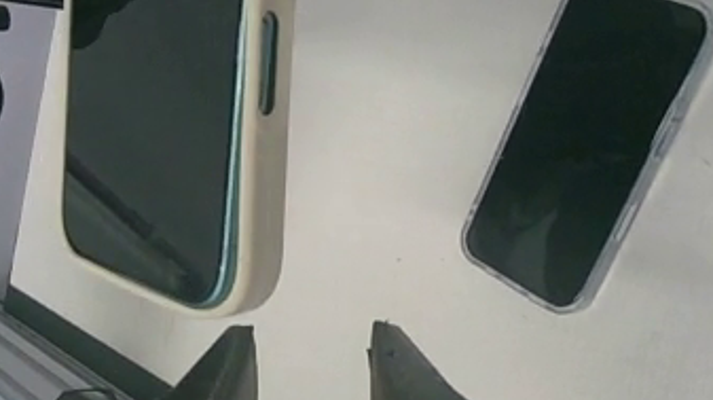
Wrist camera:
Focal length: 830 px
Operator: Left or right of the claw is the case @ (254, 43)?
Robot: Left.
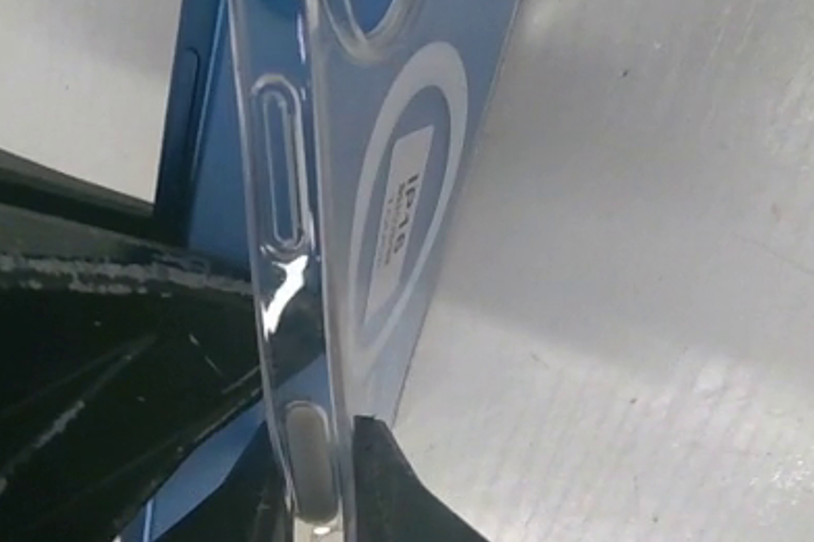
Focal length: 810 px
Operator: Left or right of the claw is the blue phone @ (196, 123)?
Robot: Left.
